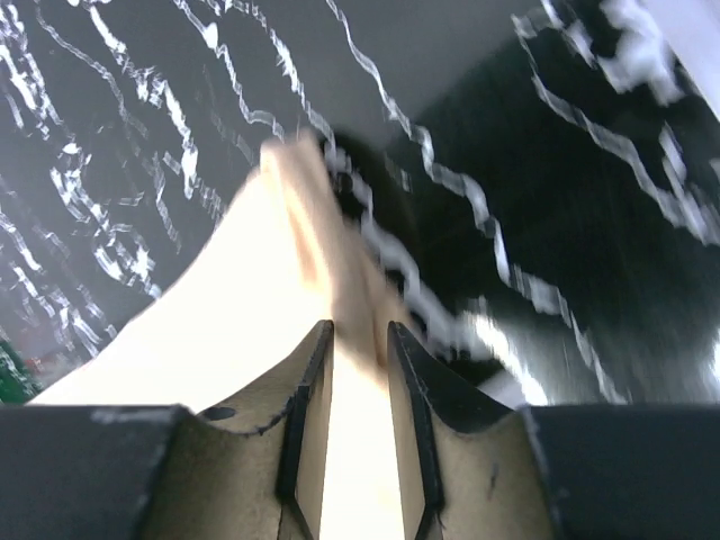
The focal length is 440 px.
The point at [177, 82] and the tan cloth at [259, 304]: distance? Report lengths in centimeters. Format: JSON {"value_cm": 10.1}
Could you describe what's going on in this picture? A pale cream cloth with a raised fold lies on a dark, glossy surface with white marble-like veins. Two dark gripper fingers reach in from the bottom edge, close to the fold. Light reflects off the surface, and a bit of something green shows at the left edge.
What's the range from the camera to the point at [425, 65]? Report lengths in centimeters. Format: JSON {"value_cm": 13.1}
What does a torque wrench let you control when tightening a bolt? How much torque is applied
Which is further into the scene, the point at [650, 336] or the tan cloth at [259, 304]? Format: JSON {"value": "tan cloth at [259, 304]"}
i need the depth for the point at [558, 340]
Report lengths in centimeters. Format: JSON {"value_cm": 14.0}
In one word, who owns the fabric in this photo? Unknown
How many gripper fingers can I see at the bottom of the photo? Two fingers.
